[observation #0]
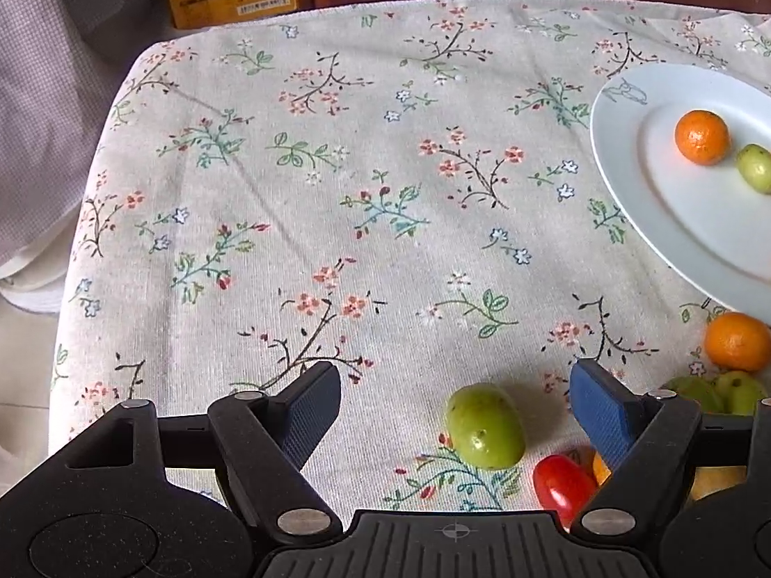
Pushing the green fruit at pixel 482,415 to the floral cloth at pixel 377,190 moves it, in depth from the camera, farther
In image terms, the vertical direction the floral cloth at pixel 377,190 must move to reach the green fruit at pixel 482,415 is down.
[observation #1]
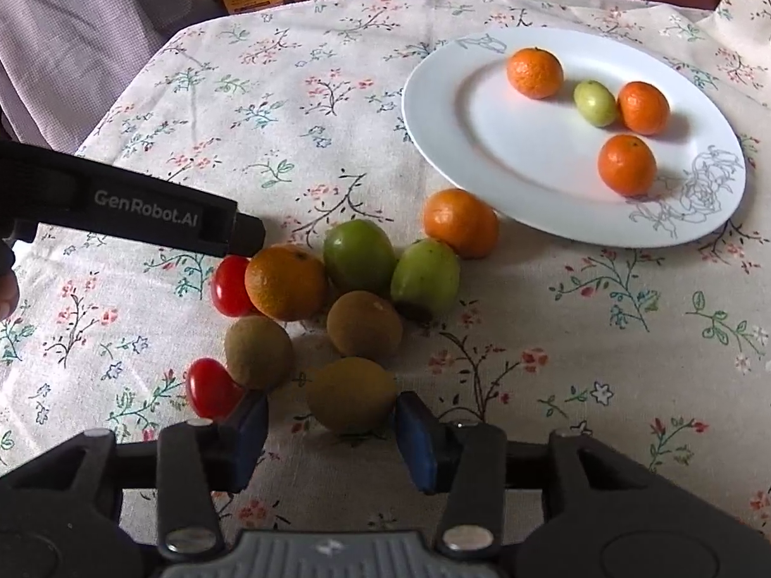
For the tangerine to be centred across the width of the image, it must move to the left.
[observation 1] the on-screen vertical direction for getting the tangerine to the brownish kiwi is down
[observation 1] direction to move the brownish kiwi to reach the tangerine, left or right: right
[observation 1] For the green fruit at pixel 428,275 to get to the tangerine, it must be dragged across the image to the right.
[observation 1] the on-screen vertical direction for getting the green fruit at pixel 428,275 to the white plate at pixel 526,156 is up
